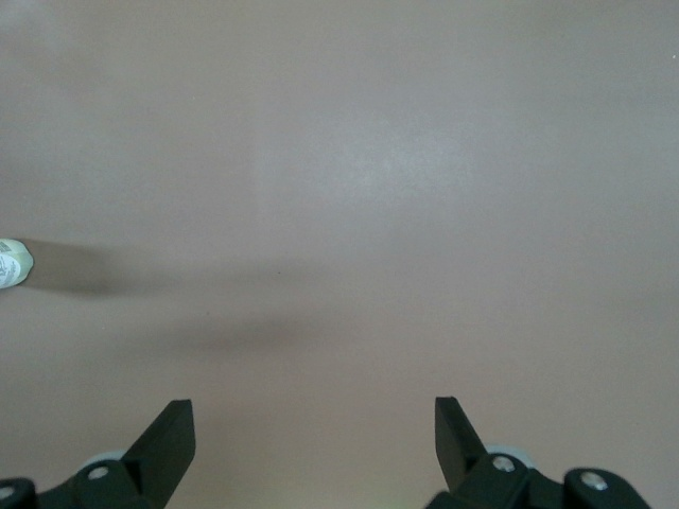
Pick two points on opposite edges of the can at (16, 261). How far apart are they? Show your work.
Physical span ~ 6.4 cm
Opposite edges: (16, 241), (16, 284)
Span in the image = 284 - 241 = 43 px
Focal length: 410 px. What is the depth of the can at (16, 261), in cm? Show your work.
Depth = focal length * physical span / span in the image = 410 * 6.4 / 43 = 61.0 cm
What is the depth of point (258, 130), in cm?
61.2
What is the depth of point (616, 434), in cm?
70.1
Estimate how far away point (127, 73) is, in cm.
59.4
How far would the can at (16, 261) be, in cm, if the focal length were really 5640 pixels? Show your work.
Depth = focal length * physical span / span in the image = 5640 * 6.4 / 43 = 839.4 cm
